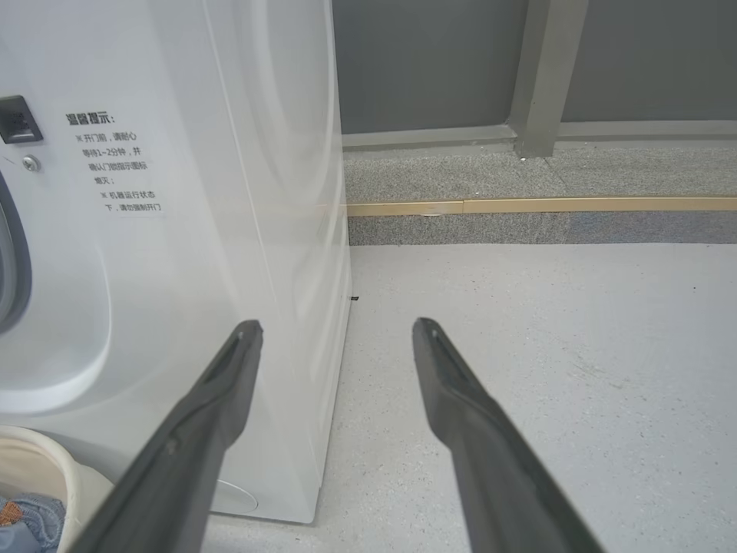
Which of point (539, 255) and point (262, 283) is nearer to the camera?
point (262, 283)

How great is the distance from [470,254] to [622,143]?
549mm

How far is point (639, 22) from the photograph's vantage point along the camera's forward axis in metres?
0.904

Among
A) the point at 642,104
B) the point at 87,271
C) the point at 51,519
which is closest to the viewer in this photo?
the point at 87,271

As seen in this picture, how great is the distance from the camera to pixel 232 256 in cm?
20.7

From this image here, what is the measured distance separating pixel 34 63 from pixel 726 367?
2.946ft

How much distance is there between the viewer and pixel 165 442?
65 mm

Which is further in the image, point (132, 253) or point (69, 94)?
point (132, 253)

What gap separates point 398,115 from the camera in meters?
1.059

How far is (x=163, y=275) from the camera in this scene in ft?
0.665

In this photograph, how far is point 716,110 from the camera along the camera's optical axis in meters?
1.022

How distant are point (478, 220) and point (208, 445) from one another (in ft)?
2.933

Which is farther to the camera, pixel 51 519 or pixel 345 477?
pixel 345 477

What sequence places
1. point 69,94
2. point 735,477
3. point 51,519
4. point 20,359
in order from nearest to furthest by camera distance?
1. point 69,94
2. point 20,359
3. point 51,519
4. point 735,477

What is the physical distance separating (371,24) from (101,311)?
3.144 ft

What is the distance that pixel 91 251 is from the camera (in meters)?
0.217

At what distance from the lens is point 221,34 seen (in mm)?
181

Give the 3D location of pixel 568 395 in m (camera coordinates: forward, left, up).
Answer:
(0.604, -0.308, -0.183)

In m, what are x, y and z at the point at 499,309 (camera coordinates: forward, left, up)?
(0.763, -0.255, -0.064)

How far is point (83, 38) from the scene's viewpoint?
0.438ft

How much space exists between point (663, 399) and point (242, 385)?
0.712m

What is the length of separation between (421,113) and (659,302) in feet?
2.348

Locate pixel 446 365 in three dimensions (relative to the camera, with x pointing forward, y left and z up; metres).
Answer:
(0.089, -0.018, -0.021)
